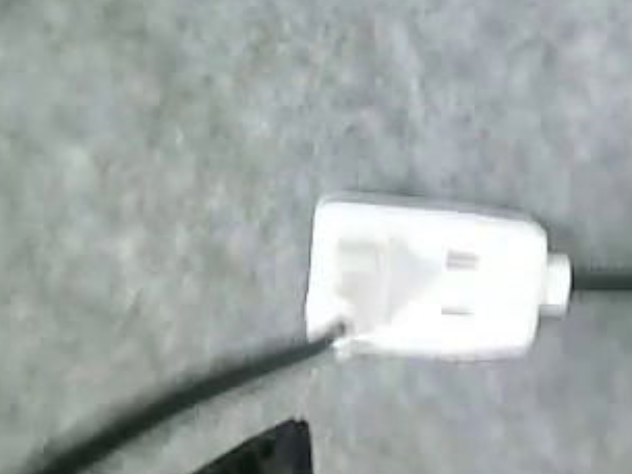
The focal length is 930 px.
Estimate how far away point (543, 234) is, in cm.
20.4
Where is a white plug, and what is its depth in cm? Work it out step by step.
Pixel: (450, 282)
Endpoints: (432, 357), (447, 206)
Size in the image = √((447 - 432)² + (357 - 206)²) = 152 px
Actual size ≈ 3.3 cm
Distance = focal length · actual size / size in the image = 930 · 3.3 / 152 = 20.2 cm
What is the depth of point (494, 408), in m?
0.226
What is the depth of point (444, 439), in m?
0.228
